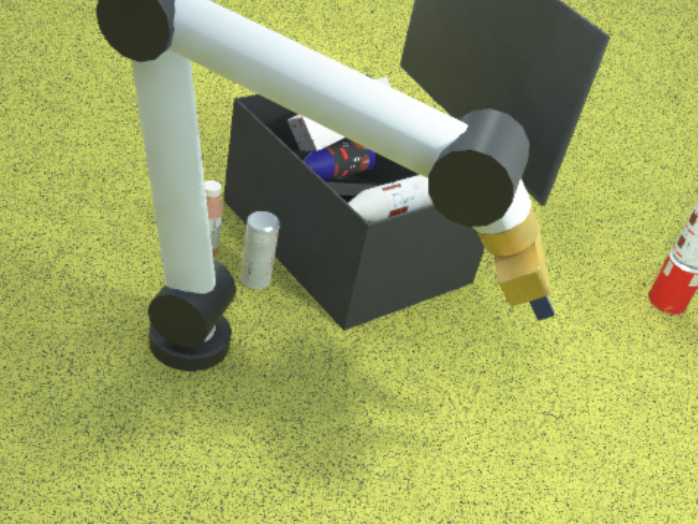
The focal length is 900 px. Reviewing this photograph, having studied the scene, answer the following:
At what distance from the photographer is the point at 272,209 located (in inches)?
62.47

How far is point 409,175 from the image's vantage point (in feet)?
5.665

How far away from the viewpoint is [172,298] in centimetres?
129.4

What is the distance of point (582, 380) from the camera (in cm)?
150.8

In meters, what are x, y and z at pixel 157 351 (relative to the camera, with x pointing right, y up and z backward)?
(-0.290, -0.136, -1.359)

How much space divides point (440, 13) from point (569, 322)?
0.679 metres

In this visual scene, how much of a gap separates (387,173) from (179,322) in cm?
62.4

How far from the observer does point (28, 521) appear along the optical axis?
3.673 ft

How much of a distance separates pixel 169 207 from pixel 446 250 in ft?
1.716

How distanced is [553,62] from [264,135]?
51.4cm

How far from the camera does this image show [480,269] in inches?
67.01

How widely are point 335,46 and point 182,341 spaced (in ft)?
4.031

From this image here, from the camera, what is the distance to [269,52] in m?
1.037

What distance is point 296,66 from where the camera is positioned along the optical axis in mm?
1030

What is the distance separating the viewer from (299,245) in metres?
1.543

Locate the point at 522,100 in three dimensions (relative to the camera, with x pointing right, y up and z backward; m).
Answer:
(0.317, 0.294, -1.652)

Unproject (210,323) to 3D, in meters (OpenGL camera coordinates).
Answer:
(-0.203, -0.090, -1.315)

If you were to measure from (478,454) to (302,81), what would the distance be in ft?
2.077
